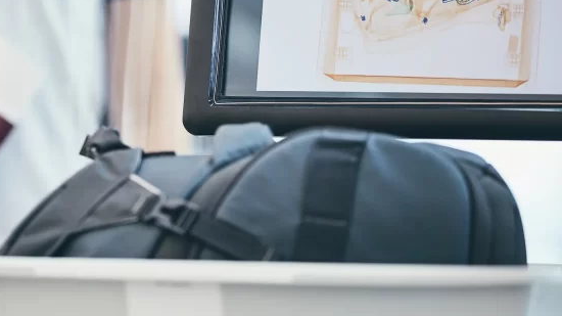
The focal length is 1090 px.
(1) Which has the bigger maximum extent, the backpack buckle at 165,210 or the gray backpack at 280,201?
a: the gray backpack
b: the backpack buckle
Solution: a
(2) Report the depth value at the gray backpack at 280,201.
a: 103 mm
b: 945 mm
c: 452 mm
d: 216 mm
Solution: b
